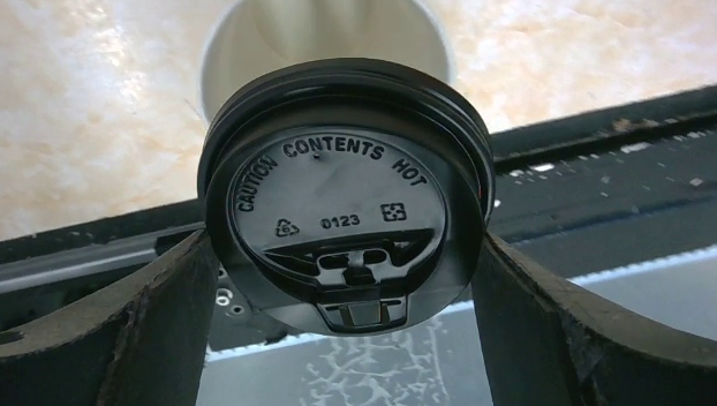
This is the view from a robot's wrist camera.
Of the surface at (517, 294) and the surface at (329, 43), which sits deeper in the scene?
The surface at (329, 43).

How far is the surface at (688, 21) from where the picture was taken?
~29.0 centimeters.

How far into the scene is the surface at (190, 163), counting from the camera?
~30.6 centimeters.

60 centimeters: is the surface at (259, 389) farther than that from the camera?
No.

